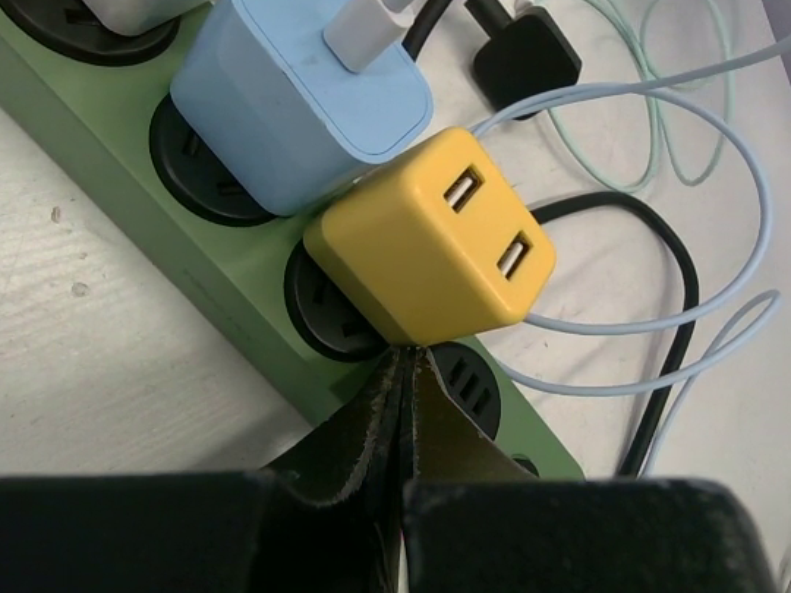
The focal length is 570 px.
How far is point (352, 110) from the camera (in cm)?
10.3
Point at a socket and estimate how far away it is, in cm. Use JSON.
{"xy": [94, 128], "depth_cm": 11.5}
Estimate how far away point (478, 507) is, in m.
0.03
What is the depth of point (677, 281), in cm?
29.7
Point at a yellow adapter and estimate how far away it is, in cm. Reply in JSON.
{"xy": [438, 237], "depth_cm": 10.6}
